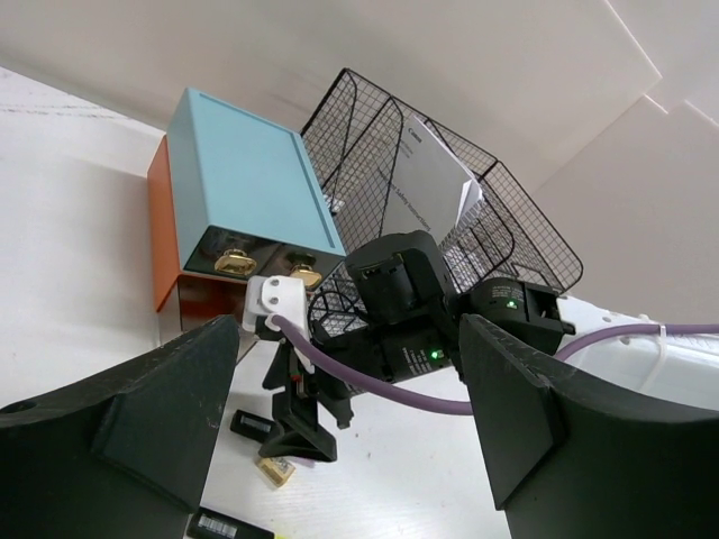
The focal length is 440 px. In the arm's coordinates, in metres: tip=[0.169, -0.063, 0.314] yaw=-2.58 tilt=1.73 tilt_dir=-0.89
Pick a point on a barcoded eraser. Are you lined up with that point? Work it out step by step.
Barcoded eraser: at (278, 468)
Where the gripper would land if lowered vertically: below the picture
Error right in the picture ≈ 0.119 m
Error up in the picture ≈ 0.105 m
Picture right, in the arm's axes = (cos(yaw), sin(yaw)) = (cos(-2.58), sin(-2.58)) = (-0.846, -0.533)
Picture up, in the arm's axes = (-sin(yaw), cos(yaw)) = (0.533, -0.846)
Move = error right × picture right + error up × picture up = 0.119 × (-0.846, -0.533) + 0.105 × (0.533, -0.846) = (-0.045, -0.152) m
Goal = tip + move = (0.169, -0.063) + (-0.045, -0.152) = (0.124, -0.215) m
Length of the move = √((-0.045)² + (-0.152)²) = 0.159 m
Lined up (within 0.02 m)? 0.159 ≥ 0.02, so no
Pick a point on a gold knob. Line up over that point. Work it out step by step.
Gold knob: at (233, 263)
Where the gripper would land if lowered vertically: below the picture
Error right in the picture ≈ -0.007 m
Error up in the picture ≈ 0.230 m
Picture right, in the arm's axes = (cos(yaw), sin(yaw)) = (cos(-2.58), sin(-2.58)) = (-0.846, -0.533)
Picture up, in the arm's axes = (-sin(yaw), cos(yaw)) = (0.533, -0.846)
Move = error right × picture right + error up × picture up = -0.007 × (-0.846, -0.533) + 0.230 × (0.533, -0.846) = (0.129, -0.191) m
Goal = tip + move = (0.169, -0.063) + (0.129, -0.191) = (0.298, -0.254) m
Length of the move = √(0.129² + (-0.191)²) = 0.230 m
Lined up already (within 0.02 m)? 0.230 ≥ 0.02, so no
